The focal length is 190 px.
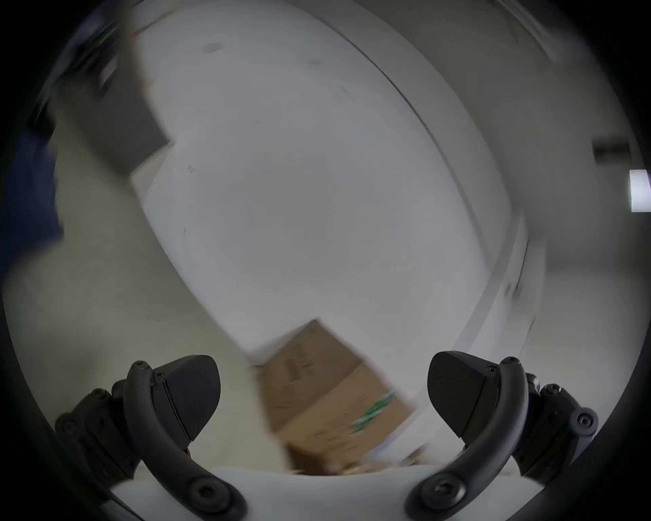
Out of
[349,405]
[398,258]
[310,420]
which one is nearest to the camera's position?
[310,420]

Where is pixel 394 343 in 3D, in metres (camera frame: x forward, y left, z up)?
(1.424, -0.560, -0.675)

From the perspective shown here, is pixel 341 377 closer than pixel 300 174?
Yes

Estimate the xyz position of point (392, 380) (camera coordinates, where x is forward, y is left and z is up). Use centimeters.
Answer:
(143.6, -59.2, -106.0)

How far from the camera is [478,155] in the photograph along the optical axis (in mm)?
1582

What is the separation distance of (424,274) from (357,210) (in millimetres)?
812

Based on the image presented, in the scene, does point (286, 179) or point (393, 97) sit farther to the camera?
point (393, 97)

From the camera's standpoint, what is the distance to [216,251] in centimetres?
101.5

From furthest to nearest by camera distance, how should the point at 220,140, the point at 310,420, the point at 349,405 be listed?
1. the point at 220,140
2. the point at 349,405
3. the point at 310,420

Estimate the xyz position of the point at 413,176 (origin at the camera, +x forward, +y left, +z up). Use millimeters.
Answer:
(1508, -787, 762)

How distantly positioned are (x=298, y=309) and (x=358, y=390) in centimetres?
65.7

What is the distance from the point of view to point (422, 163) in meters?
1.565

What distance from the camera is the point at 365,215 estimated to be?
1.337 meters

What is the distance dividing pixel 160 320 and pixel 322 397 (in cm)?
64.4

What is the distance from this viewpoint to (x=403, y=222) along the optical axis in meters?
1.448

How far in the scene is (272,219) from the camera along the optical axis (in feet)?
3.697

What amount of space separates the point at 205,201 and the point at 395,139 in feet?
5.326

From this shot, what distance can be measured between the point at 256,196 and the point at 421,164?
1.514 meters

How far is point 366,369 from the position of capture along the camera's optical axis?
639 mm

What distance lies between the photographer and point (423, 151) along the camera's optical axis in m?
1.584

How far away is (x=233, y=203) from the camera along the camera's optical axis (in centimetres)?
104.4

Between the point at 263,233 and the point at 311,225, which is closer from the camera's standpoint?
the point at 263,233

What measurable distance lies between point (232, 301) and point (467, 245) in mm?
2256
